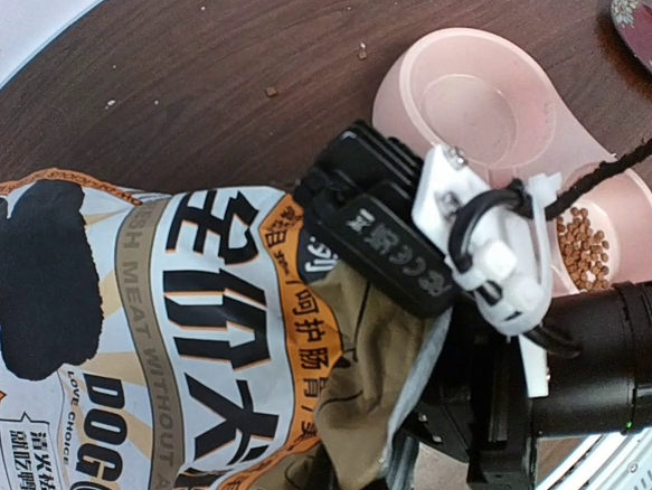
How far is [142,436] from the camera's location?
145 millimetres

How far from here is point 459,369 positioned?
11.5cm

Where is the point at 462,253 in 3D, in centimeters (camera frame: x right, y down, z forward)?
(3.0, 0.2, 7.9)

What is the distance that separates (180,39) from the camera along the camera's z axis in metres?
0.330

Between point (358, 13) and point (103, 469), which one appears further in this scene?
point (358, 13)

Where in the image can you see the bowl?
(415, 90)

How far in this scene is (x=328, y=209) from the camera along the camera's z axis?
0.090 m

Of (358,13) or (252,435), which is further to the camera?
(358,13)

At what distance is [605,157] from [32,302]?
40.3 centimetres

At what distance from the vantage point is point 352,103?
1.017 feet

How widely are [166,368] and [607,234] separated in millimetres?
362

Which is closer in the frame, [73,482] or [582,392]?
[582,392]

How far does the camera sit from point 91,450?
14.3 cm

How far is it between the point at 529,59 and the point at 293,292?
11.15 inches

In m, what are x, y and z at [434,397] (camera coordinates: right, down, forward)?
(0.036, 0.050, 0.114)

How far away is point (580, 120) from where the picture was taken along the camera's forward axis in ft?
1.003

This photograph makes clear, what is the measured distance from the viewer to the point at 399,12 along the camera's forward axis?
329 mm
